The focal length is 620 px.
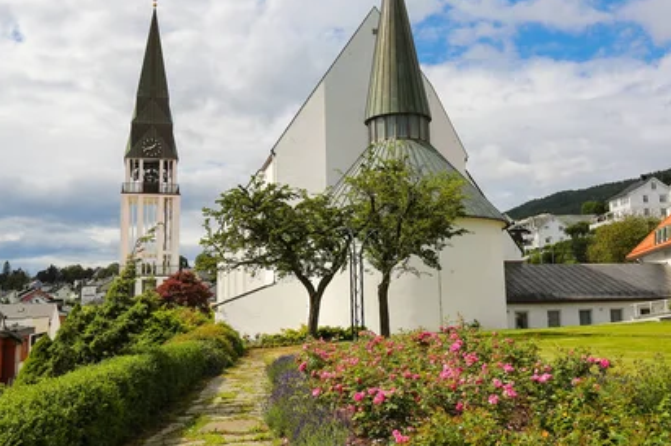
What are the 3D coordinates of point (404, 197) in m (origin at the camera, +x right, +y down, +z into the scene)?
(2.34, -0.87, 21.29)

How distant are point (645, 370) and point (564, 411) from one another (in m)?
1.95

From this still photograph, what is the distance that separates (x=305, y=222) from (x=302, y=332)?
17.2 feet

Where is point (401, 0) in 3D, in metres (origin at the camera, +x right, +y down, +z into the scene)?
(3.47, -11.76, 32.70)

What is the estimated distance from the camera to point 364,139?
35439mm

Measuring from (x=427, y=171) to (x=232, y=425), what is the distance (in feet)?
66.0

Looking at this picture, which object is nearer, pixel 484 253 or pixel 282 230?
pixel 282 230

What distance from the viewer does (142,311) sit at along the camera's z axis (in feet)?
34.6

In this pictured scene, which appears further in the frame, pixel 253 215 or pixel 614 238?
pixel 614 238

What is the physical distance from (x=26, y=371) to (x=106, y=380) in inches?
117

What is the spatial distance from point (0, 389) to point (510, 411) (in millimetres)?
6257

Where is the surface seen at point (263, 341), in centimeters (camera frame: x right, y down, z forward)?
(-306, 495, 2629)

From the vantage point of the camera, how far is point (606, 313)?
119ft

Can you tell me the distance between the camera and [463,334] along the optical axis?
30.7 feet

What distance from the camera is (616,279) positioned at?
125ft

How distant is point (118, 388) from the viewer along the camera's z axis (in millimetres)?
7567

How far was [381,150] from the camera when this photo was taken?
2959 cm

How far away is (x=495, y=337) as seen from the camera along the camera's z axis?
920 cm

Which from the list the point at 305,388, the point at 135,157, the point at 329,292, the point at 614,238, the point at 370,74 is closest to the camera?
the point at 305,388

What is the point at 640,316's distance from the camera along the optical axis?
35155 mm

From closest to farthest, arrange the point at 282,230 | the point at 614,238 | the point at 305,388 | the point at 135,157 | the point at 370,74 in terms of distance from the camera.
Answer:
the point at 305,388
the point at 282,230
the point at 370,74
the point at 614,238
the point at 135,157

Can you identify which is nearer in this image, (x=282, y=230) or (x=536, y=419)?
(x=536, y=419)

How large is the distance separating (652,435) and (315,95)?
31756 millimetres
